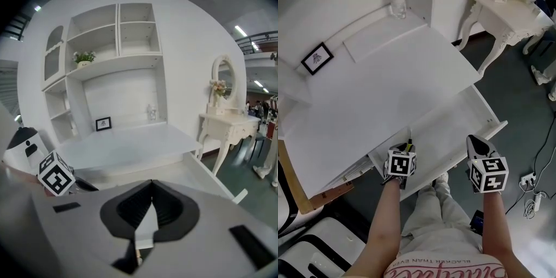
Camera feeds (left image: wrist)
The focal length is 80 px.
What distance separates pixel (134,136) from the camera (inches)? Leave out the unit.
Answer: 19
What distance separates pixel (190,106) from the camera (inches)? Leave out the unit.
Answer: 31
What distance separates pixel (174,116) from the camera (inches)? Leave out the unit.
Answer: 32
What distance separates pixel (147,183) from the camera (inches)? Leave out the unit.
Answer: 4
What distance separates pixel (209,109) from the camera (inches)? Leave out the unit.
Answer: 29
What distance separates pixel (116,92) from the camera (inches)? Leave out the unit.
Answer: 27
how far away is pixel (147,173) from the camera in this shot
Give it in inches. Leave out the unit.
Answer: 15
